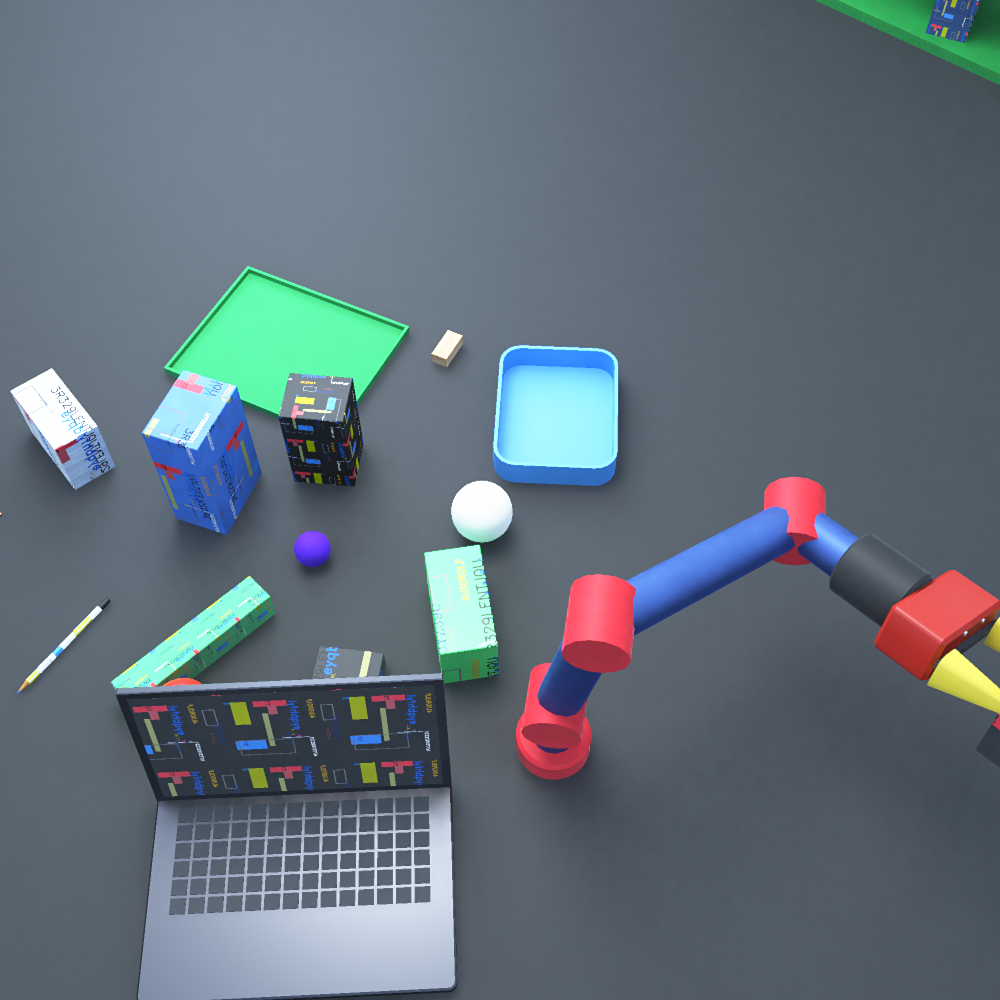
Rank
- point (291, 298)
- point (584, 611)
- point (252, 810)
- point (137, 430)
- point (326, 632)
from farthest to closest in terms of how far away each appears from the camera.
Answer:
1. point (291, 298)
2. point (137, 430)
3. point (326, 632)
4. point (252, 810)
5. point (584, 611)

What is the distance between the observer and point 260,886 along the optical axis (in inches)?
50.63

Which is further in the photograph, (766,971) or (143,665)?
(143,665)

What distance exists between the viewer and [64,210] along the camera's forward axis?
185.1 centimetres

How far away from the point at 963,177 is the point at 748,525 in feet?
3.058

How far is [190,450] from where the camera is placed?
139.6 centimetres

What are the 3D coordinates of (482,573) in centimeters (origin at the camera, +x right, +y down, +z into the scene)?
(-2.0, 8.3, 141.9)

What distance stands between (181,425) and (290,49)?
3.002 ft

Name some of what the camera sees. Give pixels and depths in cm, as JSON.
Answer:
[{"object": "block", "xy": [447, 348], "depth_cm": 167.6}]

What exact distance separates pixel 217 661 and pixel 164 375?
1.438 ft

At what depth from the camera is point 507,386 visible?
1658mm

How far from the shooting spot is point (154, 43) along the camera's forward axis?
2.066 m

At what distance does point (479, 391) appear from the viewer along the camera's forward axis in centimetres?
165.8

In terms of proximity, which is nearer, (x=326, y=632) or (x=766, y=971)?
(x=766, y=971)

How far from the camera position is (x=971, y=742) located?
1381 millimetres

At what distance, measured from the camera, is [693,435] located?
5.300 feet

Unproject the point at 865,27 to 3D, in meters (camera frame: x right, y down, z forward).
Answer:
(0.600, -0.776, 2.076)

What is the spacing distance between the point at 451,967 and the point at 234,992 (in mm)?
212
